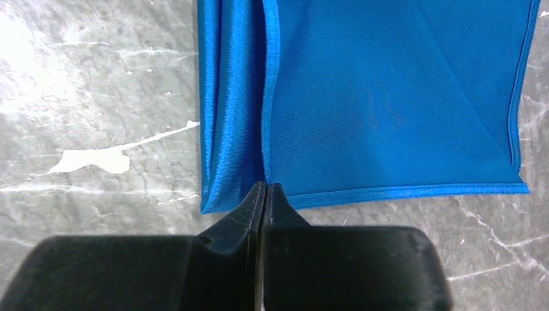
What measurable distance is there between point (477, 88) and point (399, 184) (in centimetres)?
9.7

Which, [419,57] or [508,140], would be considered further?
[508,140]

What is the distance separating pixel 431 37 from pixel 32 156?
0.772 ft

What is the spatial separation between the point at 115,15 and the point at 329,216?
0.163 metres

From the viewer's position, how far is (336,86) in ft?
0.552

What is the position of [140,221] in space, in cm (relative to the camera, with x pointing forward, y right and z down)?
(14.8, -7.4, 3.5)

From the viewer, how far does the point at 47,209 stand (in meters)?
0.133

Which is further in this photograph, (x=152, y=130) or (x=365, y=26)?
(x=365, y=26)

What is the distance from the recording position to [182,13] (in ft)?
0.452

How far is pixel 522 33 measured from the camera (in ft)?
0.699

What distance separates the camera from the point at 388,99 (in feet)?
0.598

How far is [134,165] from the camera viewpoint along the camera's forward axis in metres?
0.142

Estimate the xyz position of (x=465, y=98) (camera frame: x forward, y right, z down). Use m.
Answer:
(0.204, 0.136, -0.041)

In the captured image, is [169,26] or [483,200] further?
[483,200]

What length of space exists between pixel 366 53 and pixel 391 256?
0.162 meters

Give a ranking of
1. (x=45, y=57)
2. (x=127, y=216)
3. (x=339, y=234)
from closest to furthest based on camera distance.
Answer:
(x=339, y=234) < (x=45, y=57) < (x=127, y=216)

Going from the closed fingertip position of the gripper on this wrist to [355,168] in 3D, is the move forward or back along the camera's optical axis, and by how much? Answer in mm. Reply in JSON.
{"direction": "forward", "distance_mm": 33}

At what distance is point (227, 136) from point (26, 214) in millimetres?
100

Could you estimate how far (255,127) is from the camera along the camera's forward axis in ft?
0.492

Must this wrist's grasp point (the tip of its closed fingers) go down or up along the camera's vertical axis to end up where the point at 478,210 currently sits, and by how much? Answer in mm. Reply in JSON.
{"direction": "down", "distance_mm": 29}

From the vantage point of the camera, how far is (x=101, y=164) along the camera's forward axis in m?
0.137

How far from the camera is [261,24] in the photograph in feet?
0.466

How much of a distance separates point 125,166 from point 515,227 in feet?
1.069

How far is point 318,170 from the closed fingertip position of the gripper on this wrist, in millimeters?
40

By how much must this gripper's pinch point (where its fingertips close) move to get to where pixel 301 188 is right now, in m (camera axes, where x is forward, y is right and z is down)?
(0.023, 0.019, 0.002)

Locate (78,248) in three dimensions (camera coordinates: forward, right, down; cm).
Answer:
(3.3, -2.4, 1.1)

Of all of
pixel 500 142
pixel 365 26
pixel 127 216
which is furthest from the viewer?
pixel 500 142
